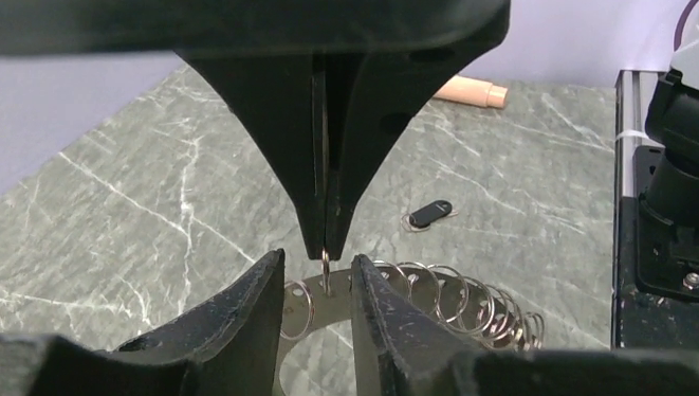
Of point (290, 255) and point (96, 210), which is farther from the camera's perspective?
point (96, 210)

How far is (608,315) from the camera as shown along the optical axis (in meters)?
0.360

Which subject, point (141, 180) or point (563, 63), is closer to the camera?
point (141, 180)

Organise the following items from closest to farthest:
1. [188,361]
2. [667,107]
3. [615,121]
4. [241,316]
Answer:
1. [188,361]
2. [241,316]
3. [667,107]
4. [615,121]

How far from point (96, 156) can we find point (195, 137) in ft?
0.460

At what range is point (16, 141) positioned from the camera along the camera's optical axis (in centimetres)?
59.3

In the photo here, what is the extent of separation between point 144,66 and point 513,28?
588 millimetres

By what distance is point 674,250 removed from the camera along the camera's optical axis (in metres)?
0.385

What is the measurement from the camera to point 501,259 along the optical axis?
16.30 inches

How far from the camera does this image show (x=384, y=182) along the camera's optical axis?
20.19 inches

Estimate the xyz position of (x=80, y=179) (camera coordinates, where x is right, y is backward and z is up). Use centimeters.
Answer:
(-35.2, -58.4, 2.4)

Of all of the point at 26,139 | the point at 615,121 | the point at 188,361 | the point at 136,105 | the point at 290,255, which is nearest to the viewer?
the point at 188,361

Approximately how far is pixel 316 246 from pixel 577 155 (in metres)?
0.449

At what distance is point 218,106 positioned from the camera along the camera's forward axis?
694 mm

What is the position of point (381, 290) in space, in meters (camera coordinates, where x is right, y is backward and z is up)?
(0.007, -0.107, -0.022)

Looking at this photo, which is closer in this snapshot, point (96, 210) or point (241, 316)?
point (241, 316)

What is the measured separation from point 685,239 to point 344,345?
11.89 inches

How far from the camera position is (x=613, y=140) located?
529 mm

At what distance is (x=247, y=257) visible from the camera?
1.469 ft

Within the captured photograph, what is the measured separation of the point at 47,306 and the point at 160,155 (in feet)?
0.809

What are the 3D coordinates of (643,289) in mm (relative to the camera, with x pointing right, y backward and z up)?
(236, -370, -74)

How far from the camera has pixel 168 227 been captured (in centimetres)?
49.6

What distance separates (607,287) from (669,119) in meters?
0.140
